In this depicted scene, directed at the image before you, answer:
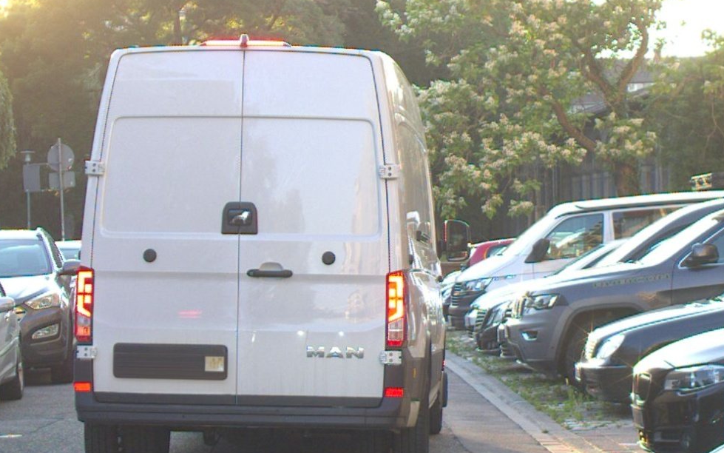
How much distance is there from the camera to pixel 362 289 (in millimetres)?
14150

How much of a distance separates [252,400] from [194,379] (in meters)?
0.35

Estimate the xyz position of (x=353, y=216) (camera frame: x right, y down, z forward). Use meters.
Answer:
(-0.05, -0.05, 14.19)

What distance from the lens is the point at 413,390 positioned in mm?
14117

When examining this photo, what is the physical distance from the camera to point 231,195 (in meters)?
14.2

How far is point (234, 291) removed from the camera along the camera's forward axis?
14211 mm

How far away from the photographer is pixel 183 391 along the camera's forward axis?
14.2 m

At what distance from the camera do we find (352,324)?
14.1m

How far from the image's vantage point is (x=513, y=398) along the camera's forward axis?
2469 centimetres

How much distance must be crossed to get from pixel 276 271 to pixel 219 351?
55cm

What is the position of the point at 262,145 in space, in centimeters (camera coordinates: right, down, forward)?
(-56, -45, 1423)

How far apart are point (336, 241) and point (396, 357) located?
0.72 meters

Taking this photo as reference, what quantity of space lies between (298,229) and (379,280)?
1.76 feet

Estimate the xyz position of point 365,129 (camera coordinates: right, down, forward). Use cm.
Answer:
(2, -54, 1423)

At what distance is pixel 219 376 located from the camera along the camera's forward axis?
14.1 m

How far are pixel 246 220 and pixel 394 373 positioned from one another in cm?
119

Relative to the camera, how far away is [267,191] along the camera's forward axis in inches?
561
